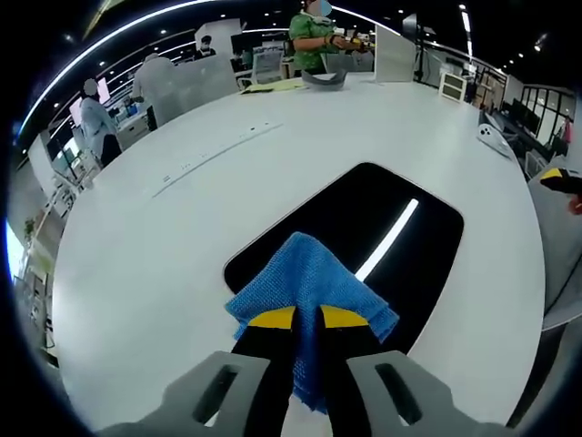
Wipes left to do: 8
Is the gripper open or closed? mostly closed, pinching something
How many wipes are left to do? There are 8 wipes left to do.
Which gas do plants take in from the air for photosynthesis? carbon dioxide
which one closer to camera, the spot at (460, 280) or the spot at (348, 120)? The spot at (460, 280)
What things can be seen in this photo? A blue cloth, a flat shiny black object, a white table, gripper fingers with yellow tips, and people in the background.
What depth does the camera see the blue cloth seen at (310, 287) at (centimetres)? 11.9 centimeters
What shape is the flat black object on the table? a rectangle with rounded corners
